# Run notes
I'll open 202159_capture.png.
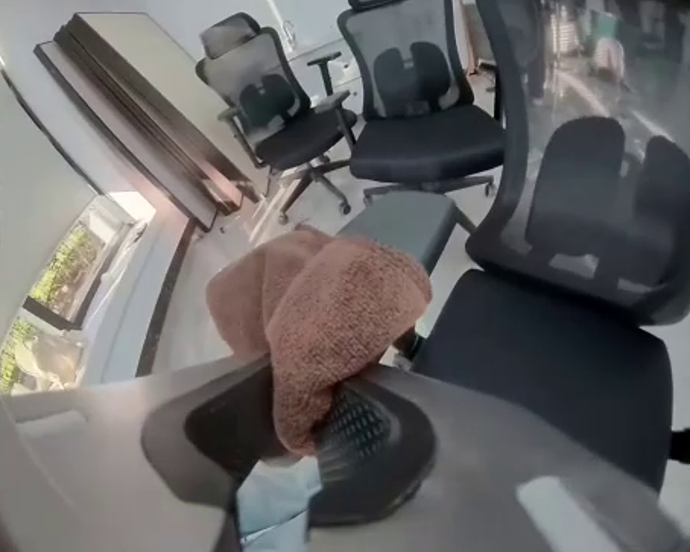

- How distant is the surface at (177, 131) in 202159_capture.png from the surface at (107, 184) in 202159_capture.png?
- approx 65.7cm
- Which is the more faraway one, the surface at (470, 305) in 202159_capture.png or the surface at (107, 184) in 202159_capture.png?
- The surface at (107, 184) in 202159_capture.png is further.
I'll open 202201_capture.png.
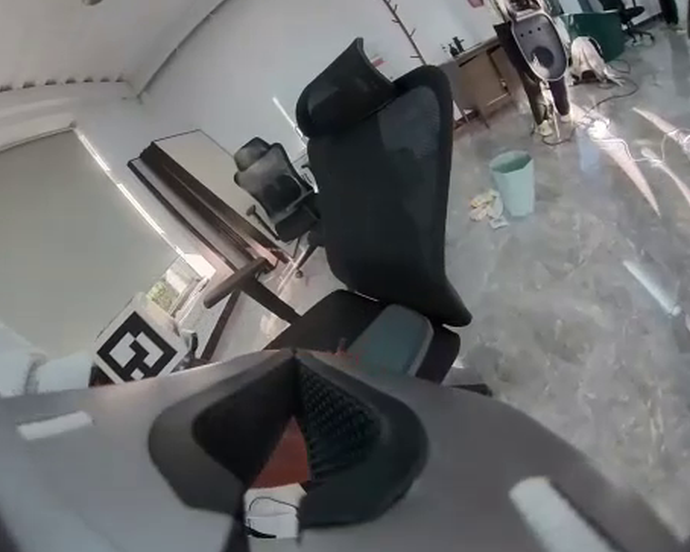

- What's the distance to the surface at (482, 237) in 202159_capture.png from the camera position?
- It's roughly 43.4cm from the lens.
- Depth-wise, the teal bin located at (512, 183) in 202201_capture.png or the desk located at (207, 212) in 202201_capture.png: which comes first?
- The teal bin sits closer.
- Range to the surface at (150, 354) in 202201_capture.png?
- About 15.2cm from the camera.
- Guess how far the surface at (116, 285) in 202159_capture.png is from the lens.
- It's 96.1cm away.
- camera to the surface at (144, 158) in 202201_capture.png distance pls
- It's roughly 154.5cm from the lens.
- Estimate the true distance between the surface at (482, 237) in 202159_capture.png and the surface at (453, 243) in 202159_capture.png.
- My estimate is 59.2cm.
